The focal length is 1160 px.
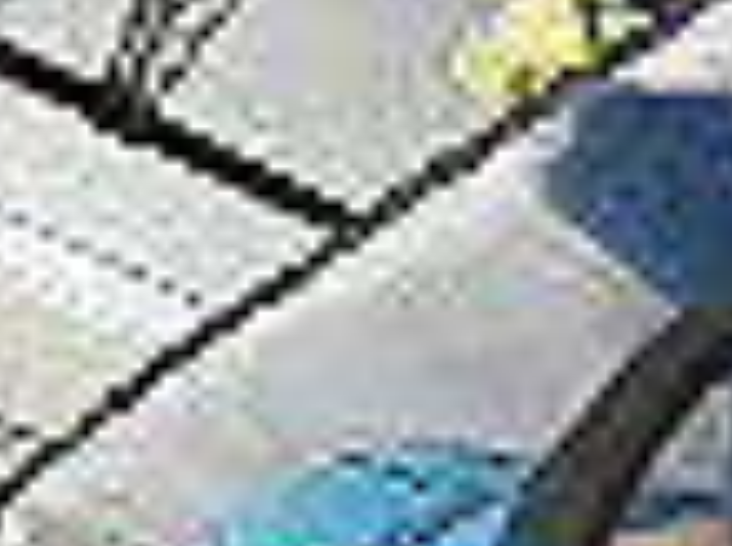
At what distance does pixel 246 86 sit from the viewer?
135.1cm

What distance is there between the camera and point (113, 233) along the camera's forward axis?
5.454ft

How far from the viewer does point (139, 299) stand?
5.870ft

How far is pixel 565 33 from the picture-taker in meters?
0.925
